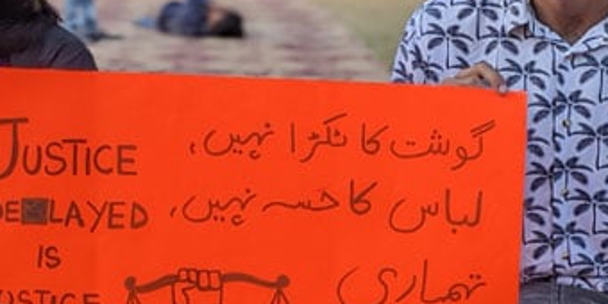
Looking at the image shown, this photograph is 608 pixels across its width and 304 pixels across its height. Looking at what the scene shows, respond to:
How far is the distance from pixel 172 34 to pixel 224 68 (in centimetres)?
122

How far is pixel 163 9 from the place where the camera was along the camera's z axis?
8768mm

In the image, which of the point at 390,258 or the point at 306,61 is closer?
the point at 390,258

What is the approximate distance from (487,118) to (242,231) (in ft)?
1.34

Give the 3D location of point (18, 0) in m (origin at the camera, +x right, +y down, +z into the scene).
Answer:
(-0.48, -0.25, 2.64)

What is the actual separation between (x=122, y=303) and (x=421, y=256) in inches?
18.0

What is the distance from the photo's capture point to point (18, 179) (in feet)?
7.93

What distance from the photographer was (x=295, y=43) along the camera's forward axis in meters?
8.40

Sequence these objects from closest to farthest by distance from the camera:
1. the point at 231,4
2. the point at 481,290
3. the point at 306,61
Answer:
the point at 481,290
the point at 306,61
the point at 231,4

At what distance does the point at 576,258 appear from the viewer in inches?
103

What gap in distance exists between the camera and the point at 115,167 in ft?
7.94

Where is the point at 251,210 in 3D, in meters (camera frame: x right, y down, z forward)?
(-0.08, 0.09, 2.41)

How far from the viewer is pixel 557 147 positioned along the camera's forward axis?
260 centimetres

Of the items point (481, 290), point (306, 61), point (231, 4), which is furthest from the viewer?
point (231, 4)

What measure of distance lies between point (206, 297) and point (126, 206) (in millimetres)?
187

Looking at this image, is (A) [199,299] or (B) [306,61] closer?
(A) [199,299]

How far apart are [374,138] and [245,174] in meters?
0.20

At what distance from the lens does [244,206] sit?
241 centimetres

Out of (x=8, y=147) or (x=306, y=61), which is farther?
(x=306, y=61)

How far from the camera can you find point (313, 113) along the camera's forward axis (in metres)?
2.42

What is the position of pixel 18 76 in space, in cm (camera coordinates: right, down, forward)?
(-44, -12, 243)

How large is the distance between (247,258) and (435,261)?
28 centimetres

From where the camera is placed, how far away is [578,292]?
2.61 m
